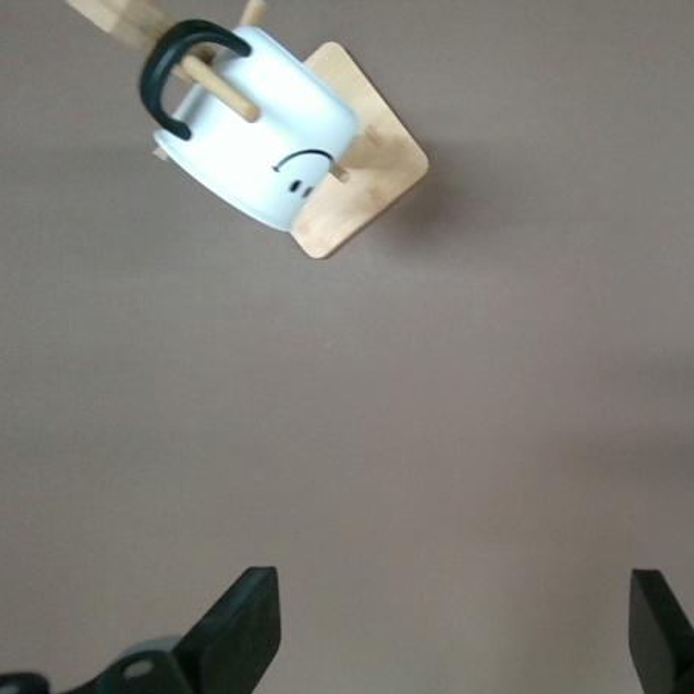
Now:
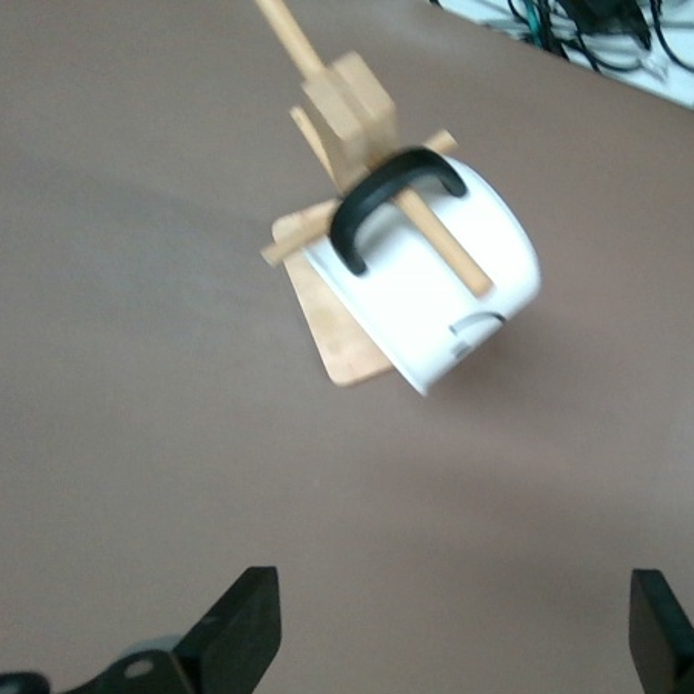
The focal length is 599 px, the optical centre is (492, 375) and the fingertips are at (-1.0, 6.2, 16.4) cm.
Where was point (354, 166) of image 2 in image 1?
[143, 50]
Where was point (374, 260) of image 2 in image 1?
[196, 125]
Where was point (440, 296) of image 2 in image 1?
[258, 139]
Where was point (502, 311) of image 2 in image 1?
[322, 146]
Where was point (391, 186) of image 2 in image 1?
[170, 57]
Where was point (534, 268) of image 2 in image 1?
[333, 100]
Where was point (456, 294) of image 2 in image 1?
[268, 139]
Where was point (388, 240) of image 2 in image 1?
[203, 105]
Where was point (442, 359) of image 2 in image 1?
[285, 199]
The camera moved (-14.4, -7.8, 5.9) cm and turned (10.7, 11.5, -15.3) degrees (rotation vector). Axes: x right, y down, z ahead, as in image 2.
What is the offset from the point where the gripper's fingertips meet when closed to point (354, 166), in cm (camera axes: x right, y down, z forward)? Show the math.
Match in image 1: (143, 50)
Lens distortion: small
With the camera's turn undone = (143, 50) rotated by (-10.7, -11.5, 15.3) degrees = (100, 55)
Shift in x = 100 - 354 = -254 px
Pixels from centre = 100 - 492 = -392 px
Depth = (focal length * move right - pixels from centre * move ahead) / shift = (599 * (-14.4) - (-392) * 5.9) / (-254) = (-8625.6 - (-2312.8)) / (-254) = -6312.8 / (-254) = 24.9 cm
Right of the camera = (x - centre x) * depth / focal length = (354 - 492) * 24.9 / 599 = -5.7 cm
Down from the camera = (y - centre y) * depth / focal length = (166 - 375) * 24.9 / 599 = -8.7 cm
Offset = (right, down, depth) - fingertips = (-5.7, -8.7, 24.9) - (-1.0, 6.2, 16.4) = (-4.7, -14.9, 8.5) cm
Between the fingers? no
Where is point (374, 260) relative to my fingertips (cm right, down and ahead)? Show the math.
Match in image 1: (196, 125)
Lens distortion: small
With the camera's turn undone = (196, 125) rotated by (-10.7, -11.5, 15.3) degrees = (128, 141)
Shift in x = 128 - 374 = -246 px
Pixels from centre = 128 - 492 = -364 px
Depth = (focal length * move right - pixels from centre * move ahead) / shift = (599 * (-14.4) - (-364) * 5.9) / (-246) = (-8625.6 - (-2147.6)) / (-246) = -6478 / (-246) = 26.3 cm
Right of the camera = (x - centre x) * depth / focal length = (374 - 492) * 26.3 / 599 = -5.2 cm
Down from the camera = (y - centre y) * depth / focal length = (260 - 375) * 26.3 / 599 = -5.0 cm
Offset = (right, down, depth) - fingertips = (-5.2, -5.0, 26.3) - (-1.0, 6.2, 16.4) = (-4.2, -11.2, 9.9) cm
Between the fingers? no
